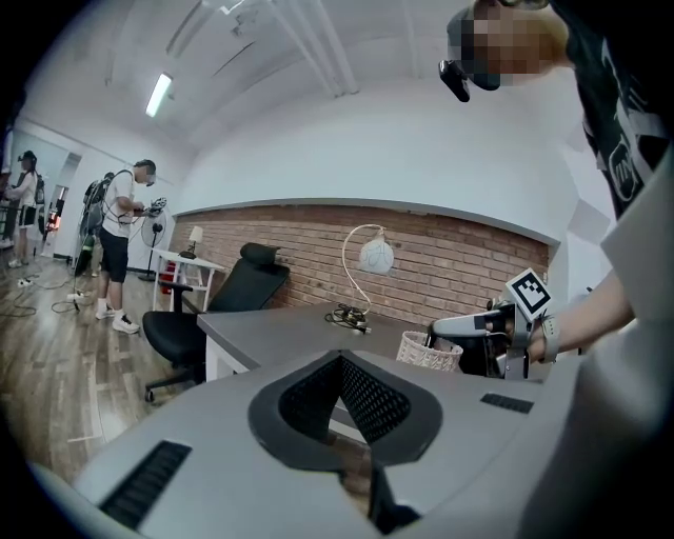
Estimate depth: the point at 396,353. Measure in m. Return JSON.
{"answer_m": 0.397}

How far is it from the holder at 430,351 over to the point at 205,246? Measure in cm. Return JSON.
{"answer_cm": 250.2}

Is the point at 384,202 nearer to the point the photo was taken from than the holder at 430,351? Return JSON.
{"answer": false}

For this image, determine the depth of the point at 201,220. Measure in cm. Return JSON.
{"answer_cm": 195.1}

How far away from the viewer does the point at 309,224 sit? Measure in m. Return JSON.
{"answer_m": 1.209}

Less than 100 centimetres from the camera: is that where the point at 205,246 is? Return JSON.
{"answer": false}

